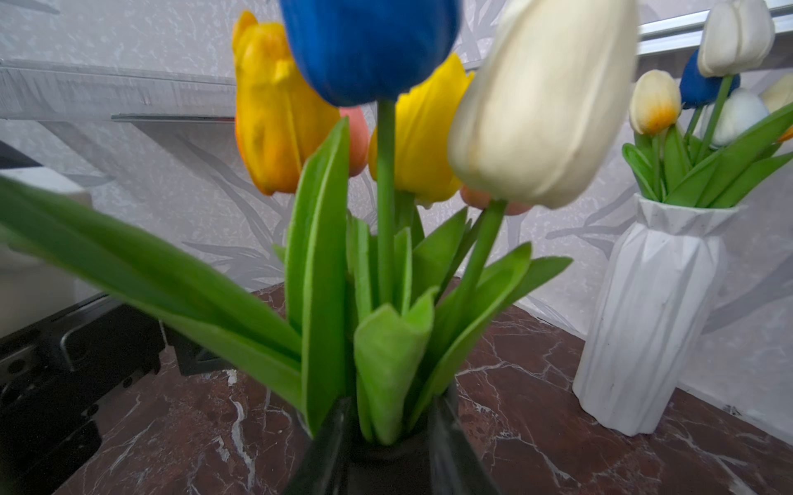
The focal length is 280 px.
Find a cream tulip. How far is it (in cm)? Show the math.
Pixel: (543, 105)
Endpoints: (484, 61), (621, 126)
Span in the image = √((621 − 484)² + (126 − 61)²) = 152 px
Actual span ≈ 3.0 cm
Distance from the camera = focal length × actual span ÷ span in the image = 280 × 3.0 ÷ 152 = 5.5 cm
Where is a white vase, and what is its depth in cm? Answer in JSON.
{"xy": [667, 262], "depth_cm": 24.5}
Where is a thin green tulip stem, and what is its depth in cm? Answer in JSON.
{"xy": [711, 124], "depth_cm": 21.5}
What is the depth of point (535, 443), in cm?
30.7
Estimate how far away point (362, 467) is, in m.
0.095
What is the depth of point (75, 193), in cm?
11.4
